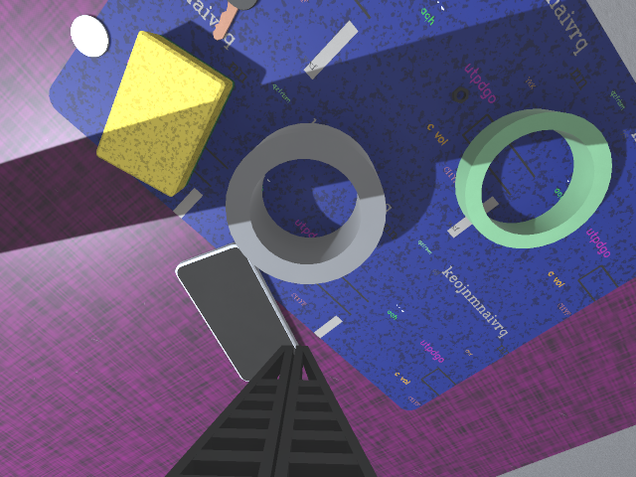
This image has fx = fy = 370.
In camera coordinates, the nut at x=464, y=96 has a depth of 0.259 m.
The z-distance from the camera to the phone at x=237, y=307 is 0.332 m.
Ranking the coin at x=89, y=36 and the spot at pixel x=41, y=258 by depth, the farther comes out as the spot at pixel x=41, y=258.
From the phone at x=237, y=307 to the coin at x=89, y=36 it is 0.231 m.
